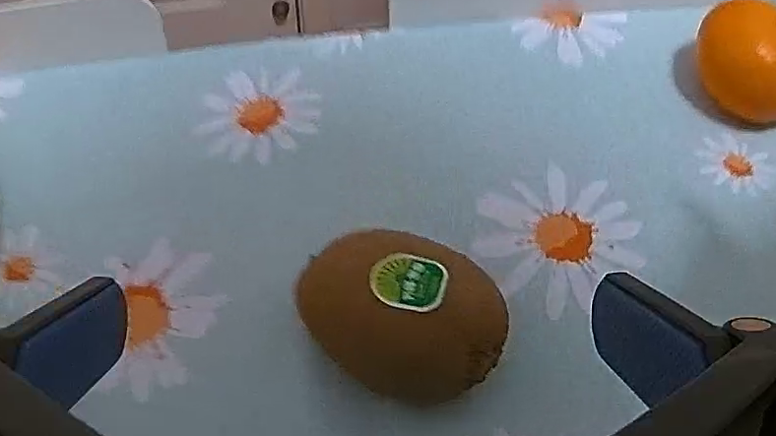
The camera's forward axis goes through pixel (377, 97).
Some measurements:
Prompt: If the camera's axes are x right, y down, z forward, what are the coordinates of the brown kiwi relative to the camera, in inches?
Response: (0.4, 2.1, 7.7)

